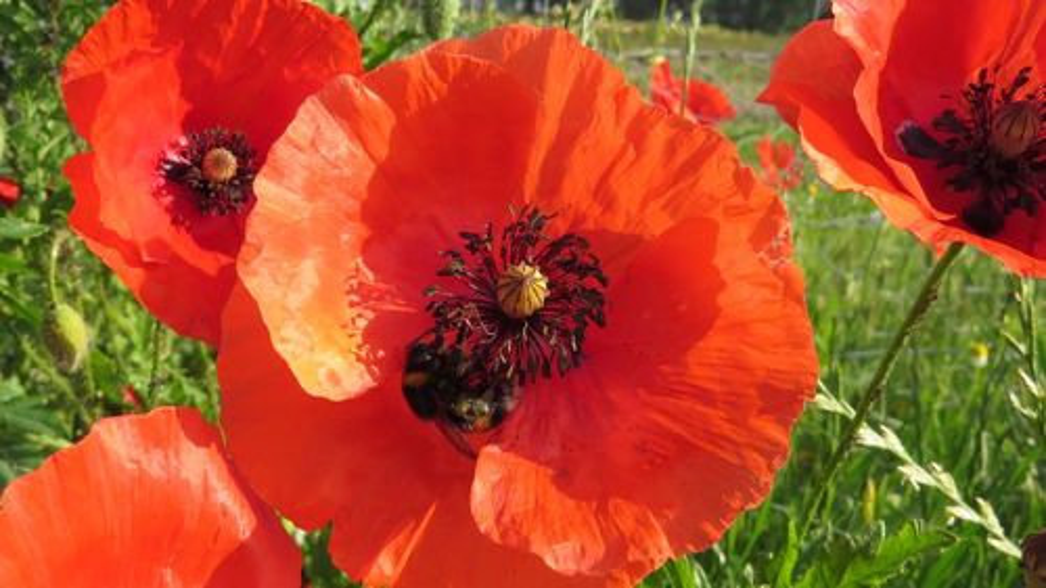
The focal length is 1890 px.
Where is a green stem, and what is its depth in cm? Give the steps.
Pixel: (881, 379)
Endpoints: (800, 536), (954, 243)
Size in the image = sqrt((954 - 800)^2 + (536 - 243)^2) = 331 px
True size: about 4.7 cm
Depth = focal length * true size / size in the image = 1890 * 4.7 / 331 = 26.8 cm
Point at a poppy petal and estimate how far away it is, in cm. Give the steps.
Pixel: (662, 402)
Endpoints: (544, 557), (787, 239)
Size in the image = sqrt((787 - 544)^2 + (557 - 239)^2) = 400 px
True size: about 5.3 cm
Depth = focal length * true size / size in the image = 1890 * 5.3 / 400 = 25.0 cm
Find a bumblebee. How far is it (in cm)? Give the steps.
Pixel: (455, 392)
Endpoints: (406, 363), (501, 421)
Size in the image = sqrt((501 - 406)^2 + (421 - 363)^2) = 111 px
True size: about 1.5 cm
Depth = focal length * true size / size in the image = 1890 * 1.5 / 111 = 25.5 cm
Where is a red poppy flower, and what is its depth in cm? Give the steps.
Pixel: (509, 325)
Endpoints: (241, 266), (810, 388)
Size in the image = sqrt((810 - 241)^2 + (388 - 266)^2) = 582 px
True size: about 7.9 cm
Depth = focal length * true size / size in the image = 1890 * 7.9 / 582 = 25.7 cm
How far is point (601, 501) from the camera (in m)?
0.247
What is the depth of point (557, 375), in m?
0.270
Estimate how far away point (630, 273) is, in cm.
26.7
